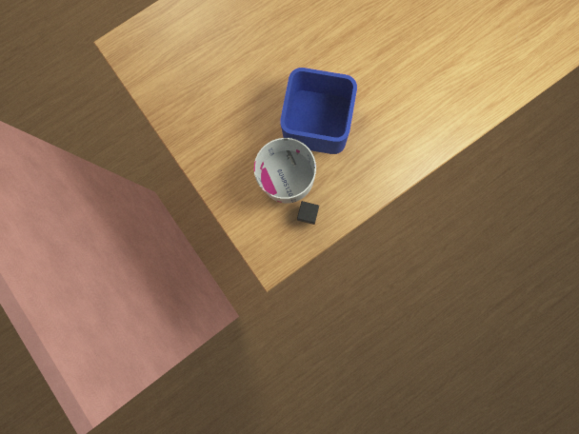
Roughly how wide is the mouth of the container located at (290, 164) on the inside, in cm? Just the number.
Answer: 10.0
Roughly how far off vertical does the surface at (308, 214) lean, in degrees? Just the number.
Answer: 89
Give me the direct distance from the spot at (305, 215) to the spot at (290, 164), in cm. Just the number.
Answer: 10.5
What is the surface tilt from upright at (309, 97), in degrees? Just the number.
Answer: 89
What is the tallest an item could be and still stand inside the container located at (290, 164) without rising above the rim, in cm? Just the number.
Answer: 6.3
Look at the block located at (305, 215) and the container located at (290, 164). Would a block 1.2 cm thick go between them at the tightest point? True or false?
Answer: false
